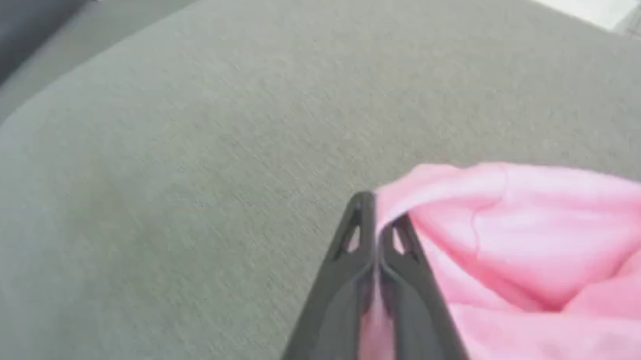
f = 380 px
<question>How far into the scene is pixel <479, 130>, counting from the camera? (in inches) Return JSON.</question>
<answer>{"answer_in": 9.0}</answer>
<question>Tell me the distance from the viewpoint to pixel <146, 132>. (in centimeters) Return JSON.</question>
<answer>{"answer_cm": 29.7}</answer>
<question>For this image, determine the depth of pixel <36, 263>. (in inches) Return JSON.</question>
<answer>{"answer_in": 10.6}</answer>
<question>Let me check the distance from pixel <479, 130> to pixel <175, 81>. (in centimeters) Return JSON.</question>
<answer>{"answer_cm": 23.9}</answer>
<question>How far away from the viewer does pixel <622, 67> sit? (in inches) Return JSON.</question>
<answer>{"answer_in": 9.5}</answer>
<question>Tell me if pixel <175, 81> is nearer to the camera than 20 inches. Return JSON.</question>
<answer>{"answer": true}</answer>
